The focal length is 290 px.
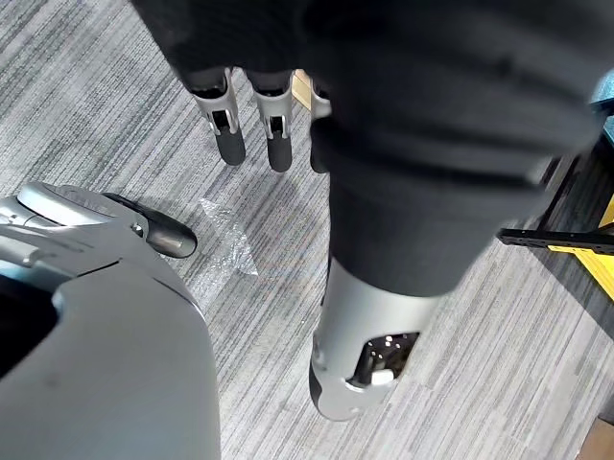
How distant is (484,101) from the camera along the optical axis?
47 millimetres

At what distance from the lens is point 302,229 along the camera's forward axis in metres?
0.651

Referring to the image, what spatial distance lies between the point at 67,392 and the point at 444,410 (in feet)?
2.924

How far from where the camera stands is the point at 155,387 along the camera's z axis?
0.122m

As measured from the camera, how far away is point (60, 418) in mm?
89

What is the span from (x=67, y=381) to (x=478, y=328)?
2.873 feet

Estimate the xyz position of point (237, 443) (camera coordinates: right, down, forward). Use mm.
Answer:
(-172, 454, 641)

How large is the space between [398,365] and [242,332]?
1.918ft

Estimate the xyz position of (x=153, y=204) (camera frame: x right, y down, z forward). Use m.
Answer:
(-0.309, -0.064, 0.556)

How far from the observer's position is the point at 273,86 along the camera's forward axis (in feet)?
0.374

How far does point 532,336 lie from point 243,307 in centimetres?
83.4

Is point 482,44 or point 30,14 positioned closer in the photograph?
point 482,44

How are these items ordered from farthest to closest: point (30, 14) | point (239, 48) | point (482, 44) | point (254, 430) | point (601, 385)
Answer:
point (601, 385) → point (254, 430) → point (30, 14) → point (239, 48) → point (482, 44)

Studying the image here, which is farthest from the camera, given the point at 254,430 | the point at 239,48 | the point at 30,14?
the point at 254,430

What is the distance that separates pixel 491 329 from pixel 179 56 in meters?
0.932

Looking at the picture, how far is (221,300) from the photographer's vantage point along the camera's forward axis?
605mm

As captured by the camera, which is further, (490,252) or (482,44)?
(490,252)

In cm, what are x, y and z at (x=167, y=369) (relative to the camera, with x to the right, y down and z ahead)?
(-6.8, 6.1, 13.4)

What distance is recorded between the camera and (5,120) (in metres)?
0.480

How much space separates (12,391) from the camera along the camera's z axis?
3.32 inches

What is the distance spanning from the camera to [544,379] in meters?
0.877

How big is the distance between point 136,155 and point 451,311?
2.586 feet

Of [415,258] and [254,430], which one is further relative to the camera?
[254,430]
